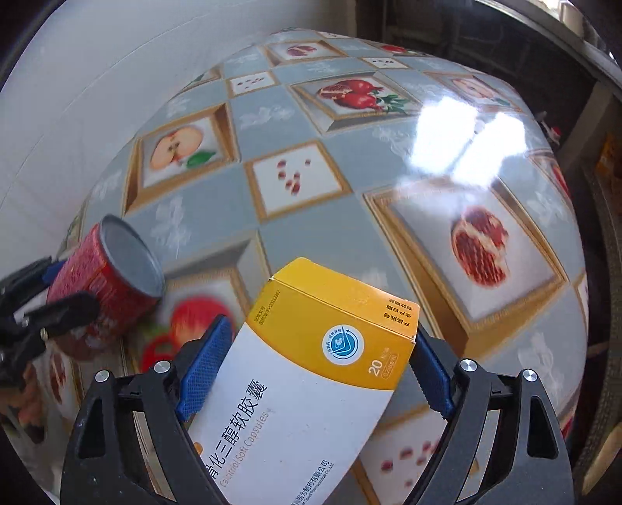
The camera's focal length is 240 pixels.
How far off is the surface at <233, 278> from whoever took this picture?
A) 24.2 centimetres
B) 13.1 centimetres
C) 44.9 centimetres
B)
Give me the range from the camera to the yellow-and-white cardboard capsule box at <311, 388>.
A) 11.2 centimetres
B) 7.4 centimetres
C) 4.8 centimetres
B)
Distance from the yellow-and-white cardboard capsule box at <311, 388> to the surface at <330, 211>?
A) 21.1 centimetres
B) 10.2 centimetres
B)
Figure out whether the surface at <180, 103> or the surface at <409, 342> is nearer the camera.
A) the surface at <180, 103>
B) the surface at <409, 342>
B)
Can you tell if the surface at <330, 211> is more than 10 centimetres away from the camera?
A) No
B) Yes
B)
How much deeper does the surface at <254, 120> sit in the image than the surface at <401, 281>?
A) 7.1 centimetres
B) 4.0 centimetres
A)
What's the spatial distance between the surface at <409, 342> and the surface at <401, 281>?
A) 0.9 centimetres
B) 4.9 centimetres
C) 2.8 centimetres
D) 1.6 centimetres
B)
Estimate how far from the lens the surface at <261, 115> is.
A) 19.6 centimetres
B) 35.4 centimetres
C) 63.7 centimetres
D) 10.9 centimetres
A)
